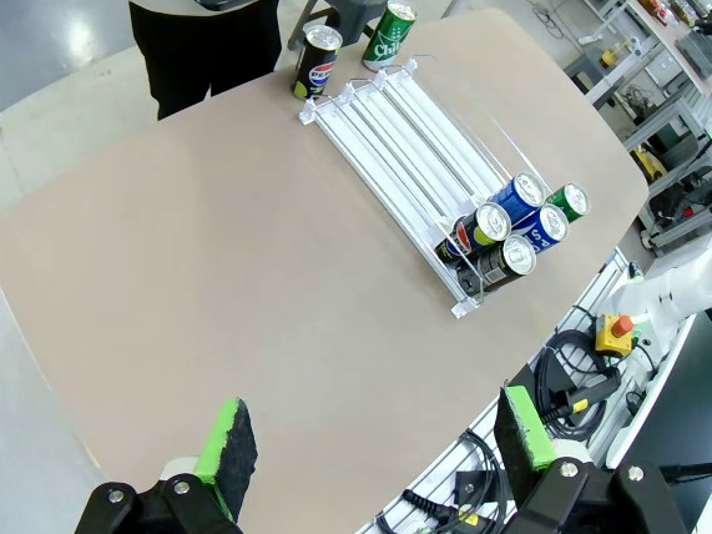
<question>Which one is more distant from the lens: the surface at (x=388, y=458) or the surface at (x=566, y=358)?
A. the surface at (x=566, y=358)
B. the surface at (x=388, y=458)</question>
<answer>A. the surface at (x=566, y=358)</answer>
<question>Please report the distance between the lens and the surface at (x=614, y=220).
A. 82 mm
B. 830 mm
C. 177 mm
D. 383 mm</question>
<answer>B. 830 mm</answer>
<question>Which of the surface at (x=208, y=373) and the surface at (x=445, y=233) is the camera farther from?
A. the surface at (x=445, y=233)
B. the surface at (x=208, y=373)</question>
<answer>A. the surface at (x=445, y=233)</answer>
